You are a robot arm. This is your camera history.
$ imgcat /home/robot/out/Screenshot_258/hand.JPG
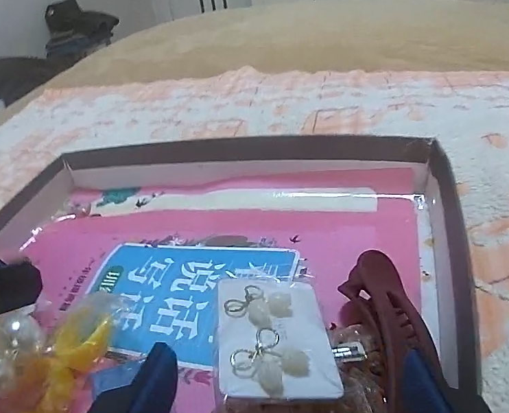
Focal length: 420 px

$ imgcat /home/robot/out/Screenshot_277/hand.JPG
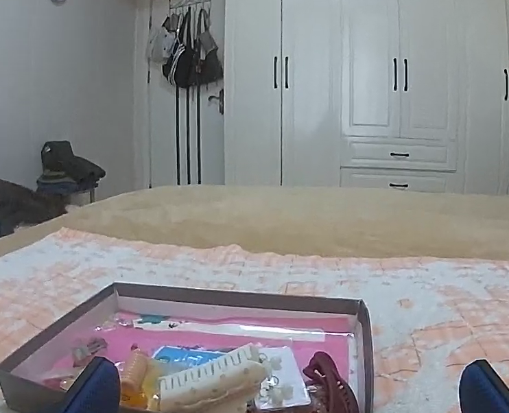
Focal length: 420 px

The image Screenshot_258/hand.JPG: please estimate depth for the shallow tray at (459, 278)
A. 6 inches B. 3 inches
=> A.
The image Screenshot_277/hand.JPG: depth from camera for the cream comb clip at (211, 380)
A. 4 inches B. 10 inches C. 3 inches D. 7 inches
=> B.
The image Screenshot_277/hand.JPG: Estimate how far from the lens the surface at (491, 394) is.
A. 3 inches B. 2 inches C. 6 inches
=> A.
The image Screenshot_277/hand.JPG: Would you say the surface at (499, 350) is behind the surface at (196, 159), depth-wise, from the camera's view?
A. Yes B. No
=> B.
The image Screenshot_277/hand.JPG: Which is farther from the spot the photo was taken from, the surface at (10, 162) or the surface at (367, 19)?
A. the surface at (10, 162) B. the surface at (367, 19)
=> B.
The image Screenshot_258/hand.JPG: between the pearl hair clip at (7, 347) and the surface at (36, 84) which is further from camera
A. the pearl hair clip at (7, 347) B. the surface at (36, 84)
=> B.
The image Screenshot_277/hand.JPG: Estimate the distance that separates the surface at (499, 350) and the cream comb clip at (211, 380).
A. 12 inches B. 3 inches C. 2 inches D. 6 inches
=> A.
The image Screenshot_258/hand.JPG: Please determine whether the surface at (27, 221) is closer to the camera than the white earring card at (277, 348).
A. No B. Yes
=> A.
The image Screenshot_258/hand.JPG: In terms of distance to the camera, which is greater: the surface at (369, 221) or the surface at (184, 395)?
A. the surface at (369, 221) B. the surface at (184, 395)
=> A.
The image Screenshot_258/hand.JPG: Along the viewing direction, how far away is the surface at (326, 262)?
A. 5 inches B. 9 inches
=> B.
